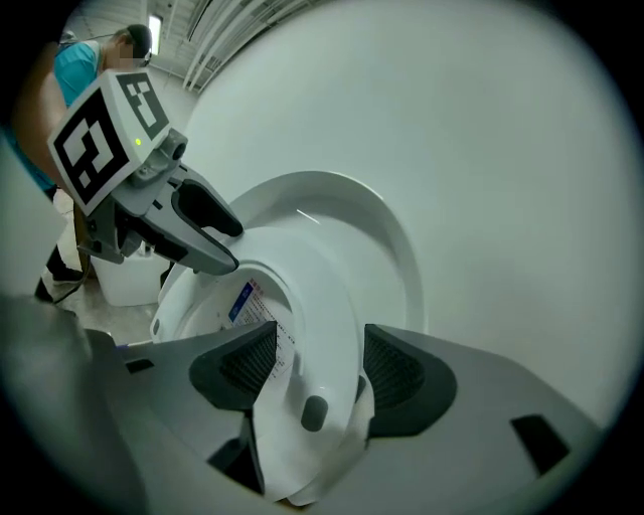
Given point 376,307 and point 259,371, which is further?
point 376,307

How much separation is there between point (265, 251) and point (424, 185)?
0.20 metres

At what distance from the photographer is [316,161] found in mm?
225

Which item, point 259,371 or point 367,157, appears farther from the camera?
point 367,157

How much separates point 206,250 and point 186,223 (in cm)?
2.9

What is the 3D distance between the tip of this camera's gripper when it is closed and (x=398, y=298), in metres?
0.09

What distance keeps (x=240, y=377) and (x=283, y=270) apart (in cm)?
10.3

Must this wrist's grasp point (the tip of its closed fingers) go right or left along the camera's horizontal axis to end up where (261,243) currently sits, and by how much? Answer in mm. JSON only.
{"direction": "left", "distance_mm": 62}

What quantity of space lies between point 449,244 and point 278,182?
0.22m

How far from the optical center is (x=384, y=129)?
183 mm

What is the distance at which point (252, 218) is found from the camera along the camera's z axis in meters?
0.23

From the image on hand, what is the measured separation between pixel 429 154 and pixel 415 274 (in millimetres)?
162

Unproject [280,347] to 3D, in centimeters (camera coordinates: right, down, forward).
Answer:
(-5.2, 12.4, 17.7)

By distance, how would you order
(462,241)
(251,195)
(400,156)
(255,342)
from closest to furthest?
(255,342) < (462,241) < (400,156) < (251,195)

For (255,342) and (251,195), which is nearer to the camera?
(255,342)

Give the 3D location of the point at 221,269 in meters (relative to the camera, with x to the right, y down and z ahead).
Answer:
(-0.083, 0.014, 0.116)

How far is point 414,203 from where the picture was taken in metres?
0.15

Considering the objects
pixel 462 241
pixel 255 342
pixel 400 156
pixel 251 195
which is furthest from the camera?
pixel 251 195

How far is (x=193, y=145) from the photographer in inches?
31.36

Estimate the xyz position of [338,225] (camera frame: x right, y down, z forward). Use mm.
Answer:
(22, -31, 176)

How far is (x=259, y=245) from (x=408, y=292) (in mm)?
164

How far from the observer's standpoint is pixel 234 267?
0.410 feet

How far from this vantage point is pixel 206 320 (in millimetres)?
251

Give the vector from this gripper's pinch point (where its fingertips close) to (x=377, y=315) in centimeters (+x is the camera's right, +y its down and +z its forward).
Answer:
(6.3, 0.8, 3.0)

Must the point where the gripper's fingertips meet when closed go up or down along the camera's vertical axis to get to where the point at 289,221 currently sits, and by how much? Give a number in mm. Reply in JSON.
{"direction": "up", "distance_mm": 96}

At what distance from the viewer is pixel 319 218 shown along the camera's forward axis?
0.19 meters

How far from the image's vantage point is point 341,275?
6.37 inches
